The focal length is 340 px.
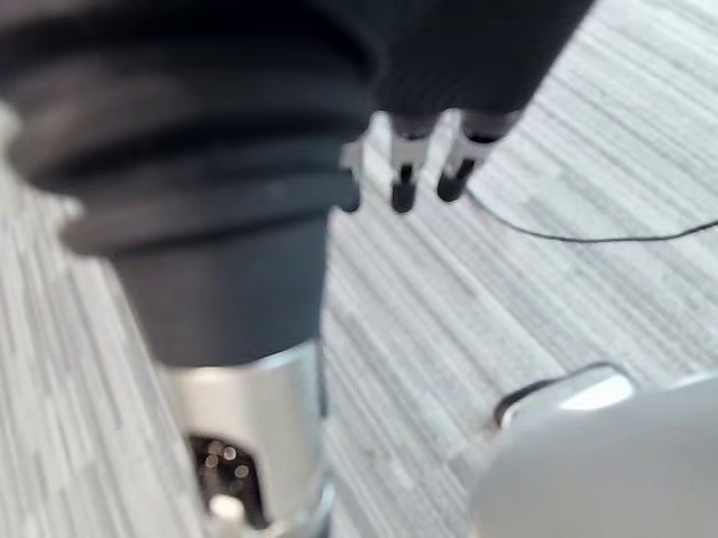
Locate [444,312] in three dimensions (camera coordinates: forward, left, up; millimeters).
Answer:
(548, -154, -49)

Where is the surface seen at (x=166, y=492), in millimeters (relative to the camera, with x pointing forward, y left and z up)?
(650, 353, -407)

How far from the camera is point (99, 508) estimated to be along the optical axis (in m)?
0.701

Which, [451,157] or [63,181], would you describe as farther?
[451,157]

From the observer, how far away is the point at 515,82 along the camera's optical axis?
78mm

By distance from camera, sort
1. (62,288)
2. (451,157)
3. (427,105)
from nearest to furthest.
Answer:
(427,105), (451,157), (62,288)

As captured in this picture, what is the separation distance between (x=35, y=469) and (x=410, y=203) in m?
1.125

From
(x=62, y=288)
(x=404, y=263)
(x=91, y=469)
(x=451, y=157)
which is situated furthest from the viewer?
(x=62, y=288)

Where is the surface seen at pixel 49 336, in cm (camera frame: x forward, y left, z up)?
(90.6, 80.8, -14.8)

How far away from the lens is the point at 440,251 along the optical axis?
0.581 m

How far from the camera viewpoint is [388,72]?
6.4 cm

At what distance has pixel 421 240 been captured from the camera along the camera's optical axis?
0.600m

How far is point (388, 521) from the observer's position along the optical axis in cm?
49.5

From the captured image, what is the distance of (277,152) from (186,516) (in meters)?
0.786

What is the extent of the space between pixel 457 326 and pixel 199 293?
529 mm

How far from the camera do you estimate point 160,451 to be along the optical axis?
682 millimetres

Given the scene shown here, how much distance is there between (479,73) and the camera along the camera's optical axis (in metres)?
0.072

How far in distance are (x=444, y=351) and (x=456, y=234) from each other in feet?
0.654

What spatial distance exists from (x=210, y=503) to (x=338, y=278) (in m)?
0.575

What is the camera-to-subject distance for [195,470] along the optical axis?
0.223 ft

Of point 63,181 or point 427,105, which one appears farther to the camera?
point 427,105

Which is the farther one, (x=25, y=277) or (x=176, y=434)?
(x=25, y=277)

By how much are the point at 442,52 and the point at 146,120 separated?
0.053m
